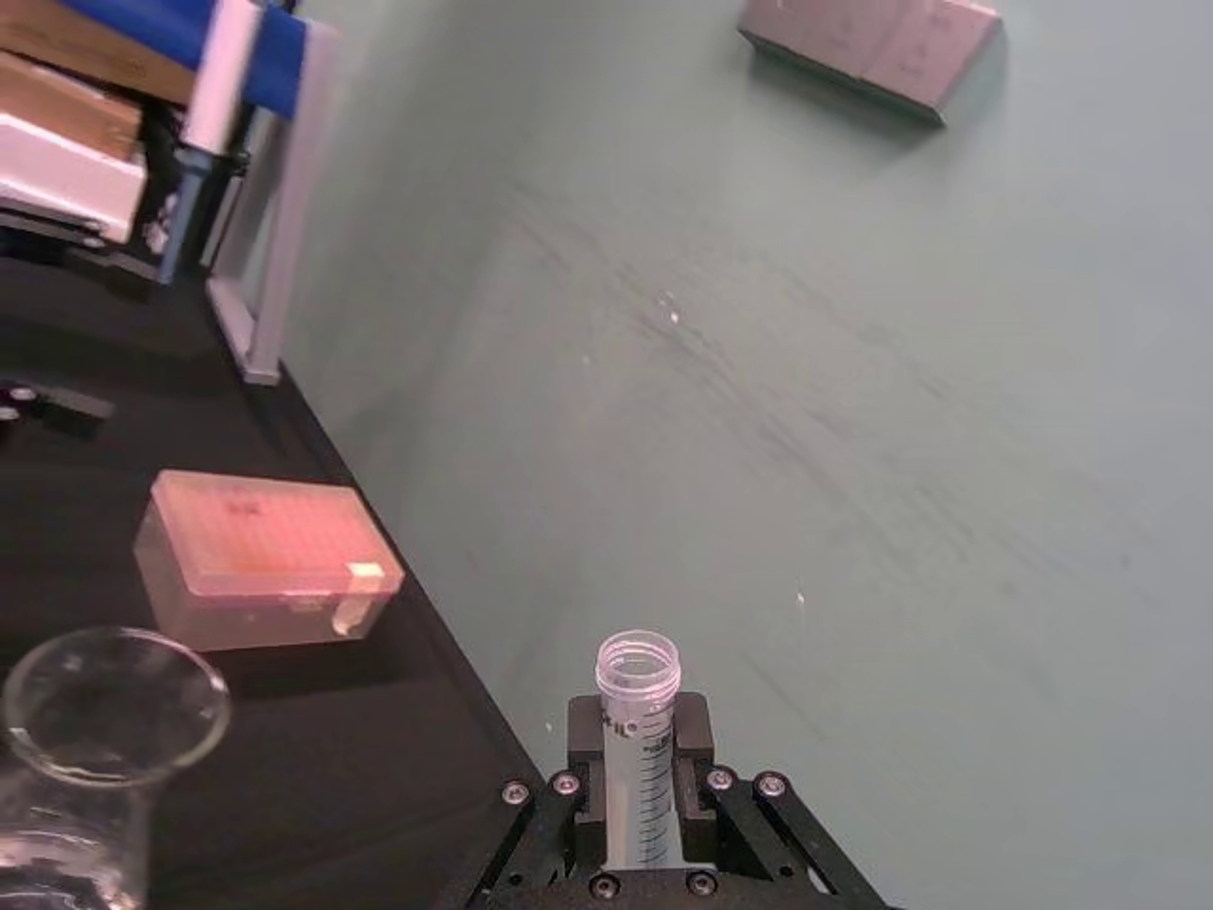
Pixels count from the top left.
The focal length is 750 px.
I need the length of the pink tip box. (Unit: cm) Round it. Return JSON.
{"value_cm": 14}
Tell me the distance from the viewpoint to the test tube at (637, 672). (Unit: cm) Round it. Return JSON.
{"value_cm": 15}
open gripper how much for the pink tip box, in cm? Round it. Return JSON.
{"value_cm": 9}
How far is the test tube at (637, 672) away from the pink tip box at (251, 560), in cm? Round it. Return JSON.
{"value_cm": 29}
